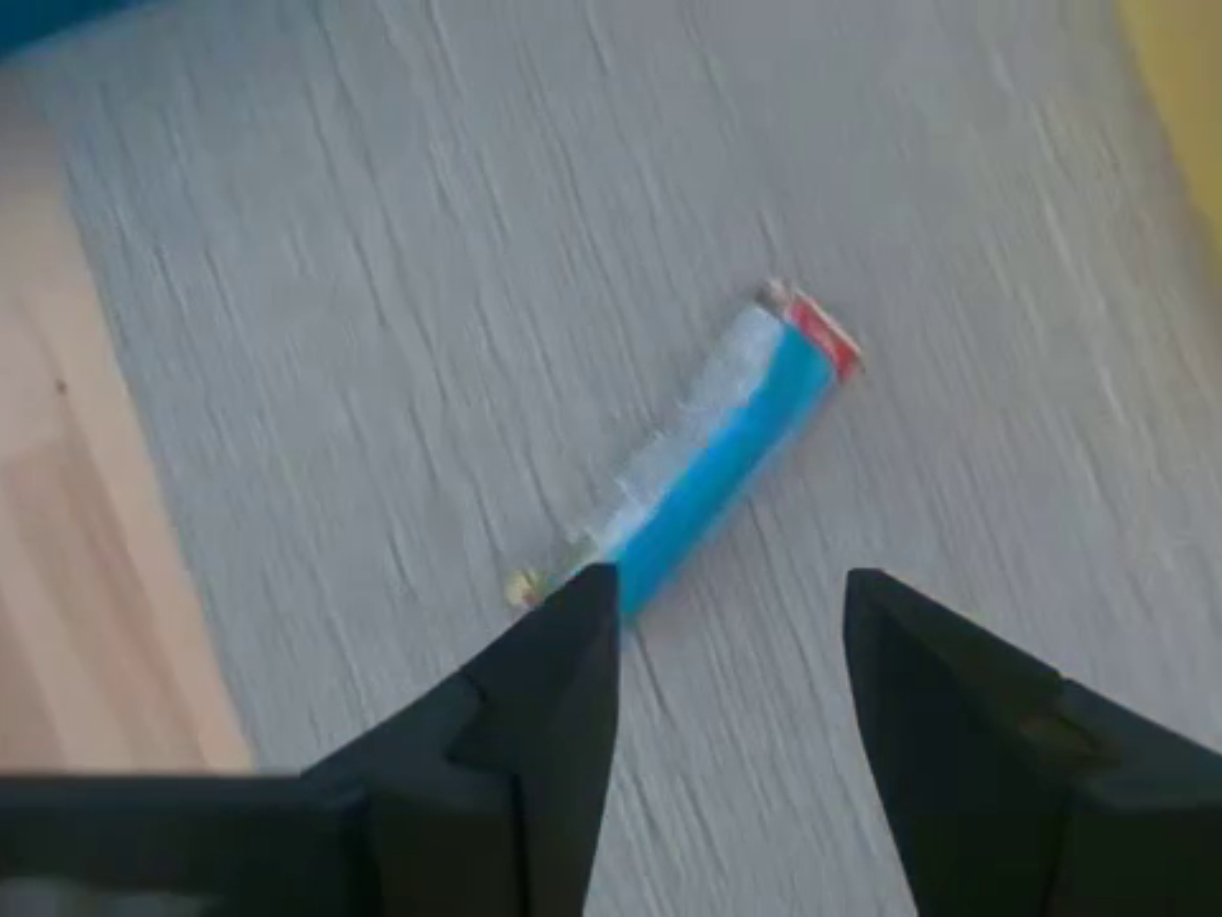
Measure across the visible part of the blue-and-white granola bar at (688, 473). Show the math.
Real span ≈ 3.0 cm
Endpoints: (649, 438), (727, 508)
Span in pixels = √((727 − 649)² + (508 − 438)²) = 105 px
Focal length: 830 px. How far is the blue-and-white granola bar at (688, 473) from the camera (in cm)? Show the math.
Distance from the camera = focal length × real span / span in pixels = 830 × 3.0 / 105 = 23.7 cm
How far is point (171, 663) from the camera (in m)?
0.275
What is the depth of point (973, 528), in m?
0.260
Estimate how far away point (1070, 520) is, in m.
0.260
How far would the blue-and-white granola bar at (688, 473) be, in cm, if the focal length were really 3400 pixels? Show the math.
Distance from the camera = focal length × real span / span in pixels = 3400 × 3.0 / 105 = 97.1 cm
